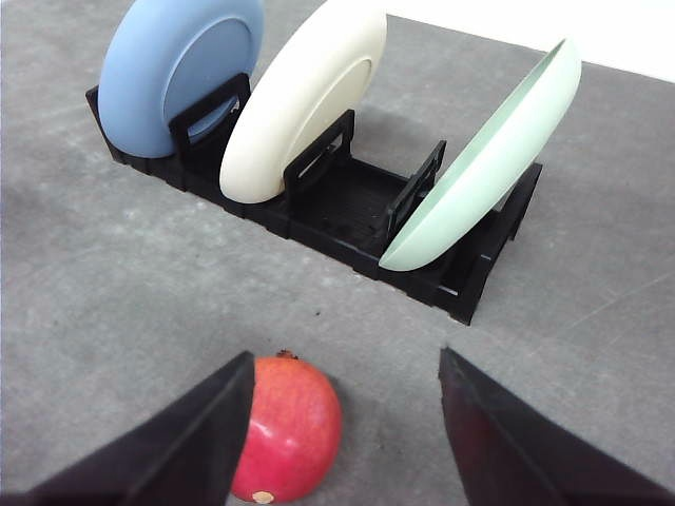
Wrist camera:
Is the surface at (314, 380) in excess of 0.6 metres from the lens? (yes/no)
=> No.
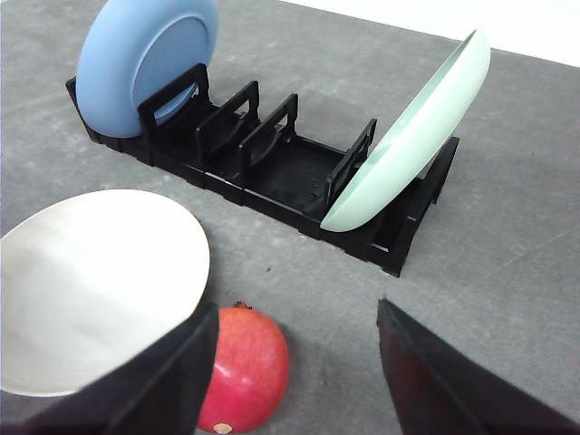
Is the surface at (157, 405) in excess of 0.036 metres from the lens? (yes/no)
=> Yes.
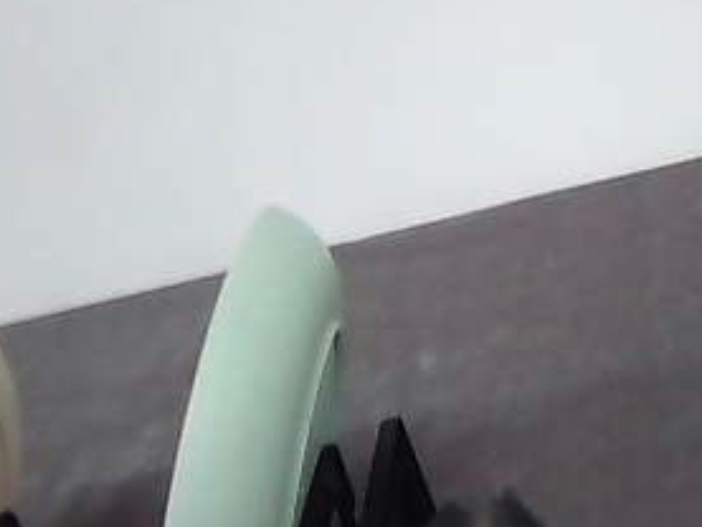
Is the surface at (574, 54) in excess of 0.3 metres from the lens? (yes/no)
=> Yes.
